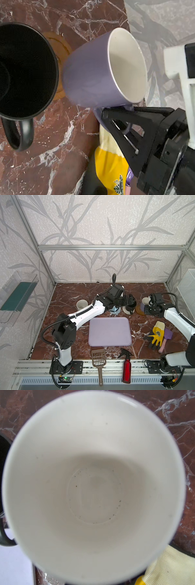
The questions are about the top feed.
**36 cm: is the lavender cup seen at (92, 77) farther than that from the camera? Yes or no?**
No.

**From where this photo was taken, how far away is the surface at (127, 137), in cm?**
25.9 cm.

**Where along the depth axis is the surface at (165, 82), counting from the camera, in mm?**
About 605 mm from the camera.

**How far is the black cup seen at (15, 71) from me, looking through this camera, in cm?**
I'd say 26.1 cm.

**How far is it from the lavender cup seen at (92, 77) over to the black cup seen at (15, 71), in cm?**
I'd say 11.1 cm.

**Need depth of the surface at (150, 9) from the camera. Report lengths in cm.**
It's 56.7 cm away.

